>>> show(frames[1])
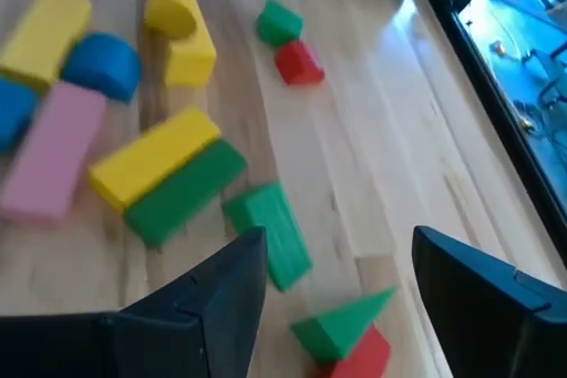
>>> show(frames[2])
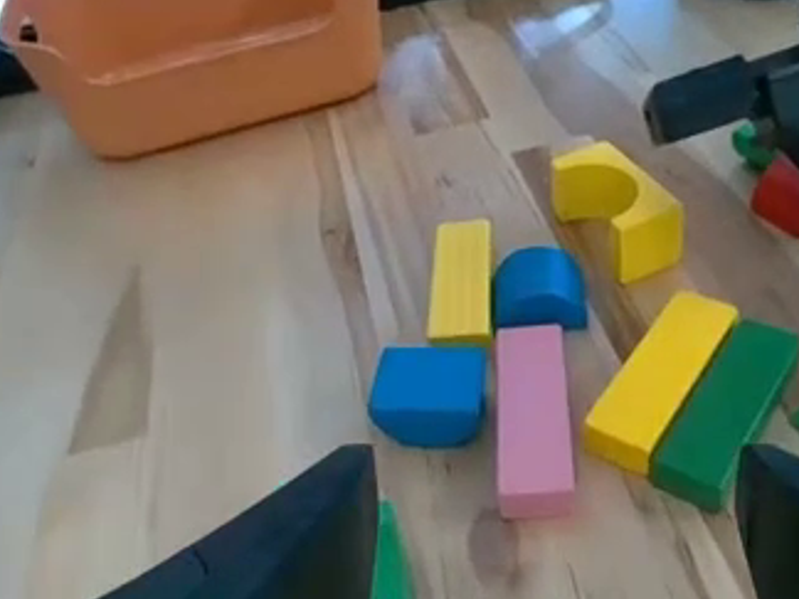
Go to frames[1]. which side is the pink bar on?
Left

